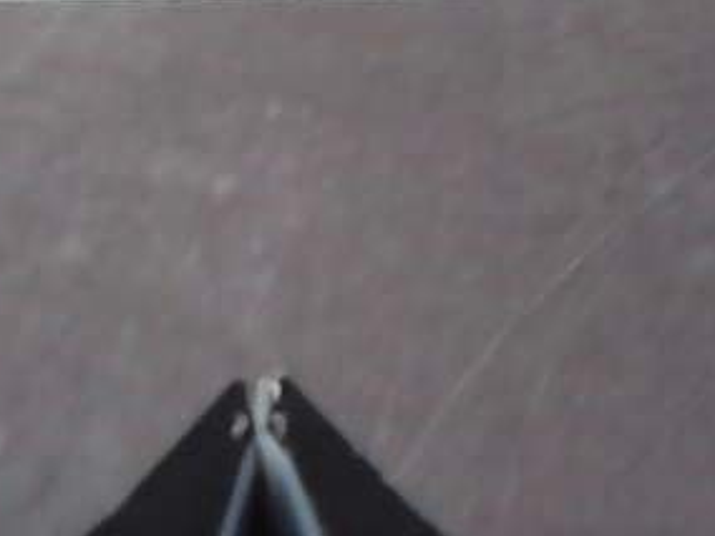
pixel x=444, y=74/pixel x=44, y=333 closer to camera:
Pixel x=44, y=333.
depth at pixel x=162, y=31:
72.5 cm.
depth reading for pixel x=280, y=94:
63.8 cm.
which farther pixel x=509, y=260 vs pixel x=361, y=529:
Pixel x=509, y=260.
